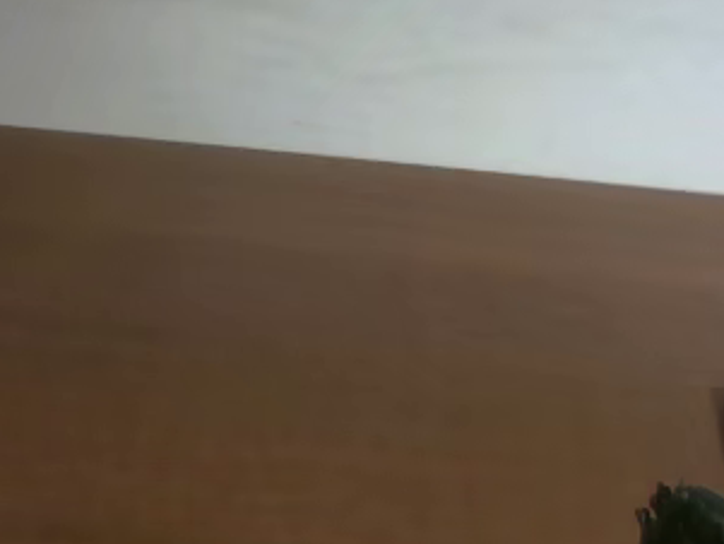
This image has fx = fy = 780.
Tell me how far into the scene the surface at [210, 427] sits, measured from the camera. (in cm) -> ~35.5 centimetres
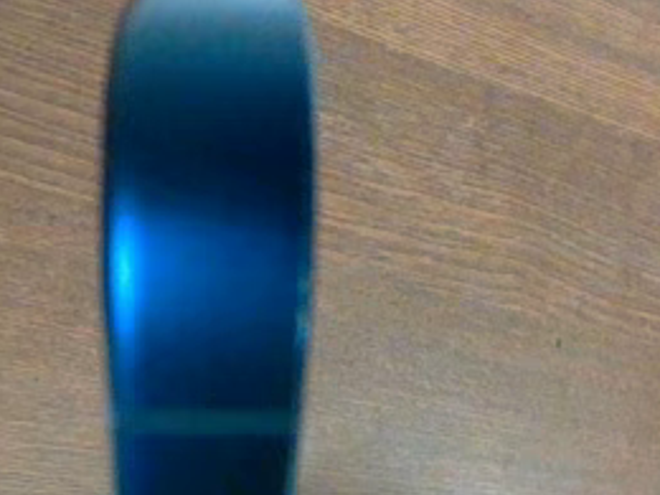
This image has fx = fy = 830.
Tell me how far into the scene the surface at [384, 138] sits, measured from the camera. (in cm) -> ~40.4 centimetres
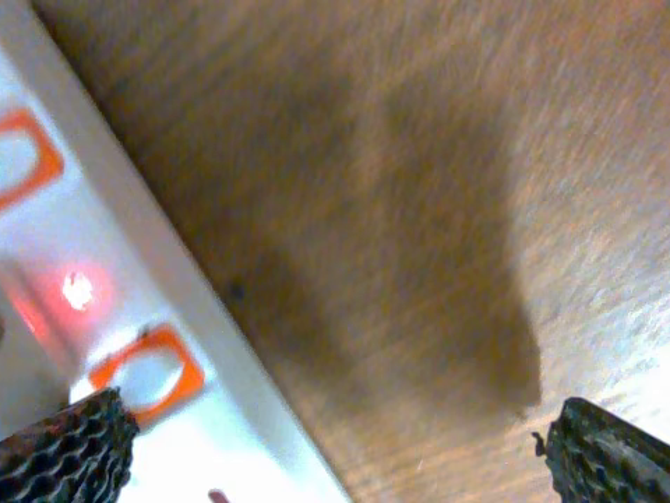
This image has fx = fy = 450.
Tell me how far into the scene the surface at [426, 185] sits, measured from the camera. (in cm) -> ~10.3 centimetres
